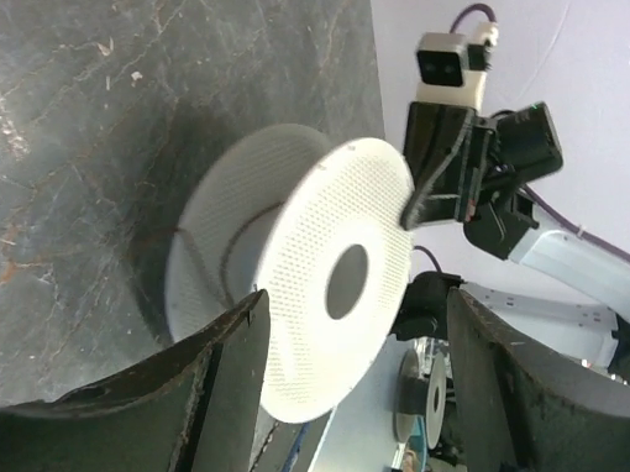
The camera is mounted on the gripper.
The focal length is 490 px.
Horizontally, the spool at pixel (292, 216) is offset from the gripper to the left.
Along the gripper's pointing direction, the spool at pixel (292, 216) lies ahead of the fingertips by 9.1 centimeters.
